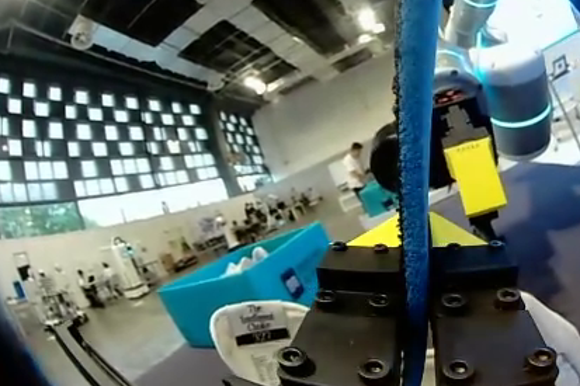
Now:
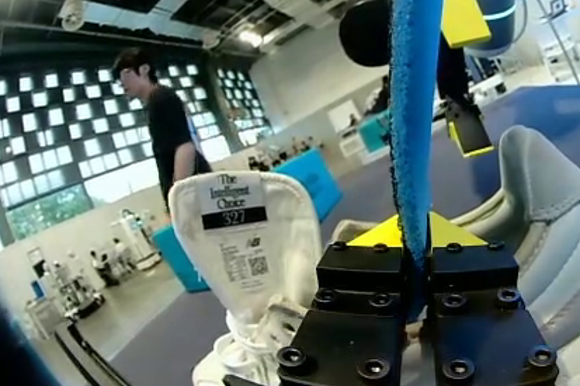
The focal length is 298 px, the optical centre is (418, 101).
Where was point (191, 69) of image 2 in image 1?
[194, 108]
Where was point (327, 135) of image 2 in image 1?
[327, 188]
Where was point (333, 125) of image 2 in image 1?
[333, 179]
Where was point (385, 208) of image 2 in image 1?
hidden
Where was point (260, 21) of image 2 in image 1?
[265, 69]
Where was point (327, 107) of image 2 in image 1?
[328, 160]
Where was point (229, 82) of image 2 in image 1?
[231, 126]
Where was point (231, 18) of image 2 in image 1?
[236, 63]
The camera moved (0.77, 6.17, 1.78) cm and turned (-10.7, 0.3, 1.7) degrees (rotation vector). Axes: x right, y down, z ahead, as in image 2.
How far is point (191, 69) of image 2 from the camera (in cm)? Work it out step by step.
Match in image 1: (194, 108)
Lens distortion: too large to triangulate
Depth ≈ 642.2 cm
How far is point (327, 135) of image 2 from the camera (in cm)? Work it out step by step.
Match in image 1: (327, 188)
Lens distortion: too large to triangulate
Depth ≈ 688.8 cm
